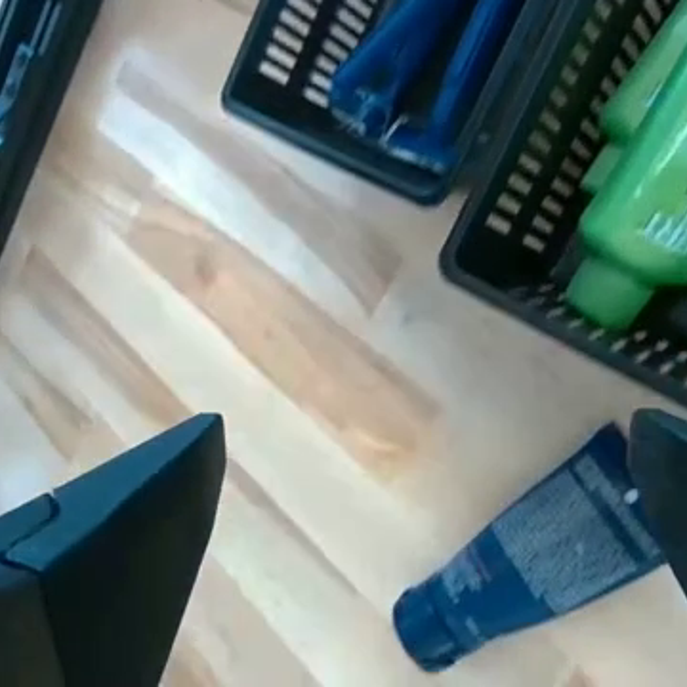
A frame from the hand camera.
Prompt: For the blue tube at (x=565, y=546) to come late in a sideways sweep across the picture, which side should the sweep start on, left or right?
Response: left

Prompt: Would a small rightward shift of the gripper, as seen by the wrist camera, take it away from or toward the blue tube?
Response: toward

